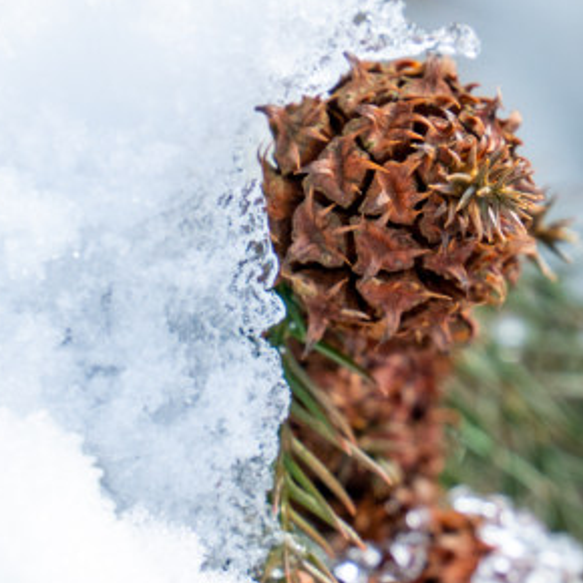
**Question:** What's the camera's distance to the snow-covered pine cone at (397, 206) (centimeters)? Tell me briefly.
**Answer:** The depth is 20.0 cm.

**Question:** How far into the scene is the spot at (270, 181), counting from the camera (centimeters)? Tell me briefly.
**Answer:** That's 20.4 cm.

**Question:** the depth at the spot at (31, 350) (centimeters)? Tell me briefly.
**Answer:** 19.8 cm.

**Question:** What's the 3D distance the snow-covered pine cone at (397, 206) to the spot at (433, 125) (centimeters)? Tell me briefly.
**Answer:** I'd say 1.0 cm.

**Question:** how far away is the spot at (204, 463) from the camera in this shot
[centimeters] Tell me briefly.
**Answer:** 20.0 cm.

**Question:** What is the depth value of the spot at (433, 125) (centimeters)? Tell me briefly.
**Answer:** The depth is 20.1 cm.

